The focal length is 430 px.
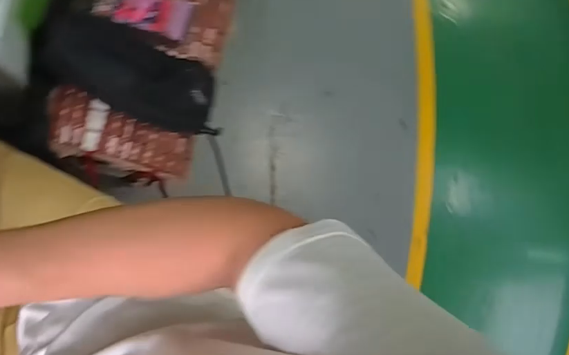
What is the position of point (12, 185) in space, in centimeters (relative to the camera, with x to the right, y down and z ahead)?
(-34.0, 0.5, 45.6)

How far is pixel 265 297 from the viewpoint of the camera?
275 mm

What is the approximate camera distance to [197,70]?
0.587 metres

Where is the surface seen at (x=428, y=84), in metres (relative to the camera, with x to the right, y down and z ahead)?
(0.543, -0.340, 1.475)

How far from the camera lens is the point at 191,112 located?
23.68 inches

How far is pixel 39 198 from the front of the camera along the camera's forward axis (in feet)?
1.541

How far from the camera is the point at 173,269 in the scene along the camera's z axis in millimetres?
295

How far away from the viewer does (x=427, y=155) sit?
147.7cm

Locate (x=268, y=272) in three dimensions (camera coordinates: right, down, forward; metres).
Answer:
(-0.010, 0.064, 0.284)

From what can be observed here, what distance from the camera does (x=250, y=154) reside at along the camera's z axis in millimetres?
1224

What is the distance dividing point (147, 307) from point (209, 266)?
0.448 ft

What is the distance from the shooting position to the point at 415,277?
54.84 inches

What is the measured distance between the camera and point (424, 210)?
144.7 centimetres
